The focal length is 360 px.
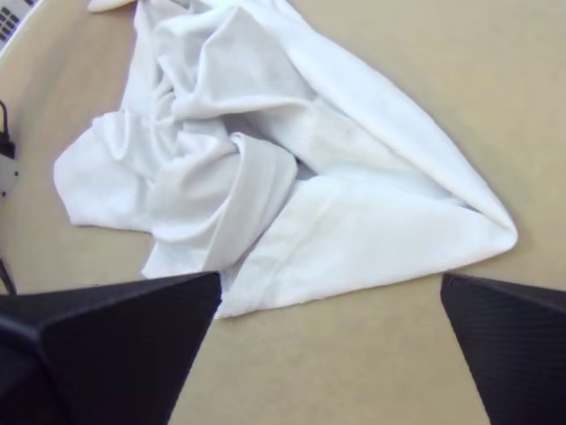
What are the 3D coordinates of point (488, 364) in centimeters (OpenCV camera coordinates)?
(5.0, 3.9, 7.3)

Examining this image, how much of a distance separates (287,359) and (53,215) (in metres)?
0.313

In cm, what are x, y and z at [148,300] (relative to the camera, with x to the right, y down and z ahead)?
(-3.0, 1.9, 7.4)

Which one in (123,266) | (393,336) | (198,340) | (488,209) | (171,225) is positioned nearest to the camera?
(198,340)

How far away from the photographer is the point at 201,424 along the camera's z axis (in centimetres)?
28.5

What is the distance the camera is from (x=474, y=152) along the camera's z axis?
0.263m

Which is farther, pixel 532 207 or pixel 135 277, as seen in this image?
pixel 135 277

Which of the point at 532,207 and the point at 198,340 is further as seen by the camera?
the point at 532,207

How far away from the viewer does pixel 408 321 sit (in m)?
0.257

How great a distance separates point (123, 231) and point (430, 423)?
328 mm

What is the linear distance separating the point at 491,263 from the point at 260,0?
1.082 feet

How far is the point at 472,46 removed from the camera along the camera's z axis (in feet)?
0.907

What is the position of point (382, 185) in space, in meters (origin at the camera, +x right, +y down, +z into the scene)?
(0.070, -0.019, 0.249)

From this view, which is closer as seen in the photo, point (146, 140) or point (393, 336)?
point (393, 336)

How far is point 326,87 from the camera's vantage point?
26.3cm

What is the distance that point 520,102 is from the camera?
0.844 ft

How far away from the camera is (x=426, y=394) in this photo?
24.3 centimetres

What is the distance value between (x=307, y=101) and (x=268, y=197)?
78 mm

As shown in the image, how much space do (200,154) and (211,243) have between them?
67 mm

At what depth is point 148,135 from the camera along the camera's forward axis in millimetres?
302

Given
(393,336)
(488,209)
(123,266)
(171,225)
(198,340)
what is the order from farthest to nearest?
(123,266), (171,225), (393,336), (488,209), (198,340)

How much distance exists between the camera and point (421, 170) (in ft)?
0.802

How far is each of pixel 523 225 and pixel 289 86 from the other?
0.219 meters
